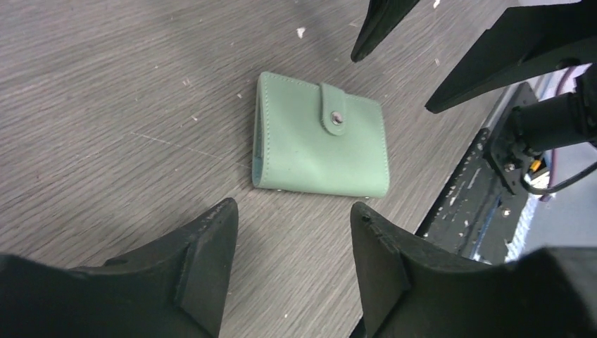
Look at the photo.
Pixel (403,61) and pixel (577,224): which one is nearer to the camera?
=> Pixel (403,61).
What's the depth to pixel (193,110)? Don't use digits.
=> Seven inches.
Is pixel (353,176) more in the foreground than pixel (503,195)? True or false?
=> True.
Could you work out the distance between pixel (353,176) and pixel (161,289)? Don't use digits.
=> Six inches.
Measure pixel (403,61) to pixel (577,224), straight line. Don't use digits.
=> Sixteen inches.
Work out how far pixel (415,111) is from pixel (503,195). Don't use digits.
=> Six inches.
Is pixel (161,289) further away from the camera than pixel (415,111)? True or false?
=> False.
